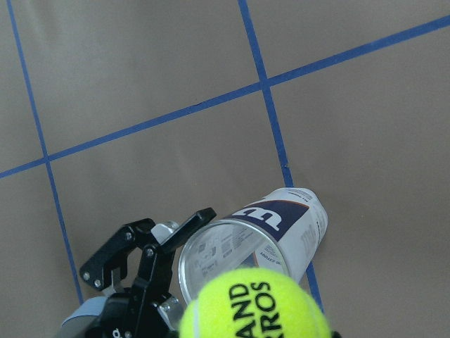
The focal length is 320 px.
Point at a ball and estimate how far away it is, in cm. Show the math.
Position in the image: (256, 306)
Edge pixels: (190, 302), (315, 302)
Size in the image = 315 - 190 = 125 px
True size ≈ 5.2 cm
Depth = focal length · true size / size in the image = 320 · 5.2 / 125 = 13.3 cm
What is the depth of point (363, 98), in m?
0.350
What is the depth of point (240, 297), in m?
0.125
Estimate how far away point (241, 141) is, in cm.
40.9
